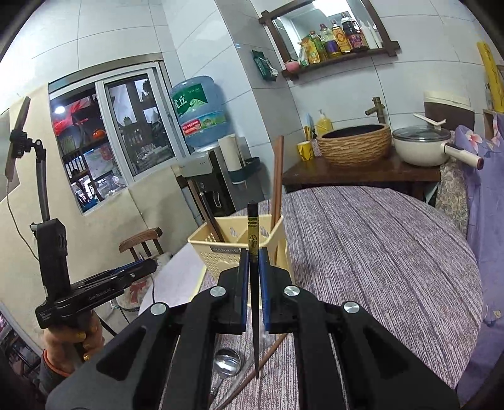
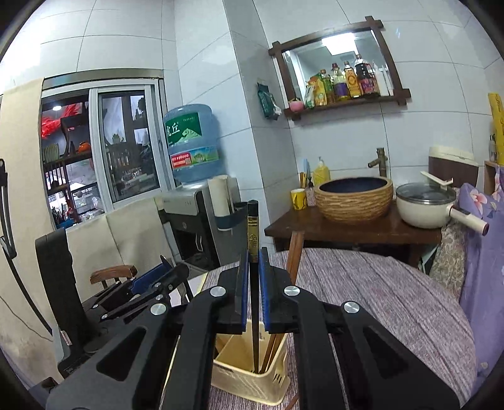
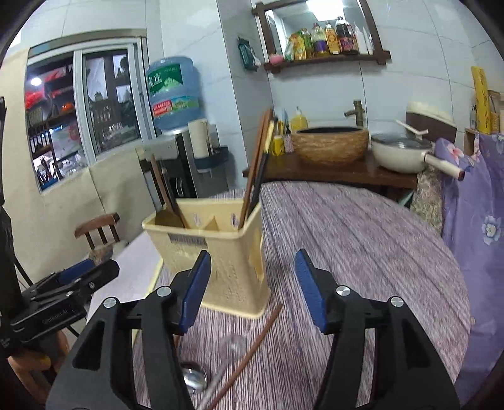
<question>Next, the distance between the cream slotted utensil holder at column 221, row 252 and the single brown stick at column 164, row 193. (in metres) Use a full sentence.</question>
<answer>The cream slotted utensil holder at column 221, row 252 and the single brown stick at column 164, row 193 are 0.136 m apart.</answer>
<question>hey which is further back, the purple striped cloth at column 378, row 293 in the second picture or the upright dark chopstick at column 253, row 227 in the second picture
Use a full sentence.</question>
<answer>Comparing the purple striped cloth at column 378, row 293 in the second picture with the upright dark chopstick at column 253, row 227 in the second picture, the object at greater depth is the purple striped cloth.</answer>
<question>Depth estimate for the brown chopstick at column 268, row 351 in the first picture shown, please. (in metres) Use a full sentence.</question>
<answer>In camera coordinates, the brown chopstick at column 268, row 351 in the first picture shown has a depth of 0.221 m.</answer>
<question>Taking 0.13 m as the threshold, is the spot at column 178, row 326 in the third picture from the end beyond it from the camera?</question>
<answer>No.</answer>
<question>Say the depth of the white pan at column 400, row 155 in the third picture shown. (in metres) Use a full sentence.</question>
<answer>The z-distance from the camera to the white pan at column 400, row 155 in the third picture shown is 0.528 m.</answer>
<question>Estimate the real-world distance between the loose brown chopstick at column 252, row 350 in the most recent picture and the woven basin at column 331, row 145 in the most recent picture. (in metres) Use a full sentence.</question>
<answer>The loose brown chopstick at column 252, row 350 in the most recent picture and the woven basin at column 331, row 145 in the most recent picture sit about 0.724 m from each other.</answer>
